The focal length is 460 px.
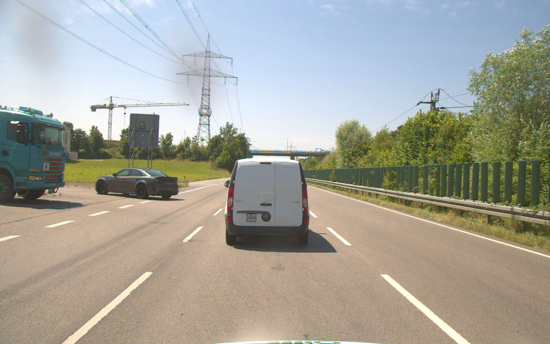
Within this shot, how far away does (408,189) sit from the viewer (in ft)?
72.2

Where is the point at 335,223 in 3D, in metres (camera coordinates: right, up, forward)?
(1.71, -1.56, 14.08)

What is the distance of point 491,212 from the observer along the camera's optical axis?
536 inches

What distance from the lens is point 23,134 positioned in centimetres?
1713

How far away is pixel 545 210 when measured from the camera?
428 inches

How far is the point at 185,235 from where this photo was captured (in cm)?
1092

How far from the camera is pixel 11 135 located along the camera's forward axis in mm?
17747

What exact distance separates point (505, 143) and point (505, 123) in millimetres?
781

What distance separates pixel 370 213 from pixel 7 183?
13770 mm

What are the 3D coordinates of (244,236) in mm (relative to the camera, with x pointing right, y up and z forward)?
(-714, -1306, 9425)

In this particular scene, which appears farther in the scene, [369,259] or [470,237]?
[470,237]

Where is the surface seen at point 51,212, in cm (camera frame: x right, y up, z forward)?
(-764, -137, 1549)

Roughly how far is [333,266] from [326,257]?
836mm

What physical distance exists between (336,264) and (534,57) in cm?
1419

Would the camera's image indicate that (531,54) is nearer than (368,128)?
Yes

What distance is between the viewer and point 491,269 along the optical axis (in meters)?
7.55

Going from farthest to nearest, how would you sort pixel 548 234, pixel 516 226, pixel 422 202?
pixel 422 202 > pixel 516 226 > pixel 548 234

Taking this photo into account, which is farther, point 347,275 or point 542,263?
point 542,263

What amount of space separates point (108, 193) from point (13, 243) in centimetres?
1582

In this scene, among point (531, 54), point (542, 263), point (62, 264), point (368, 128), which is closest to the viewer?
point (62, 264)

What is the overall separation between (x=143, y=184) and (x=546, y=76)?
18.5 metres

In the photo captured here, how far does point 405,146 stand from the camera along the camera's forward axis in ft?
97.3

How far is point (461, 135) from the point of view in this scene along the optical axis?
25.8 meters
